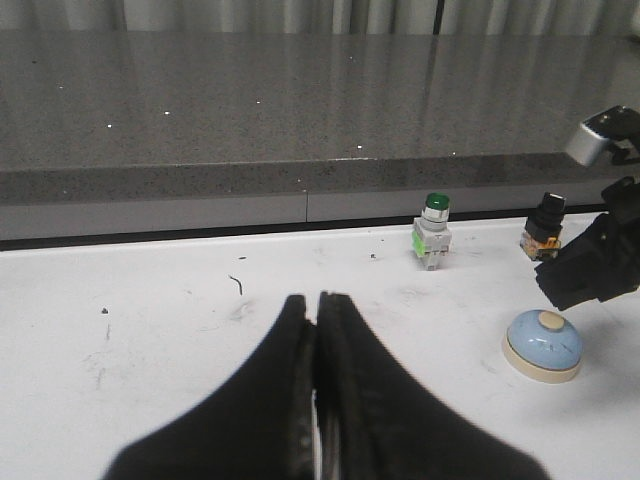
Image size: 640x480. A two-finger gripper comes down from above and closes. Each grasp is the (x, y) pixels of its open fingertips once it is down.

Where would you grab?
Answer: [[410, 218], [456, 227]]

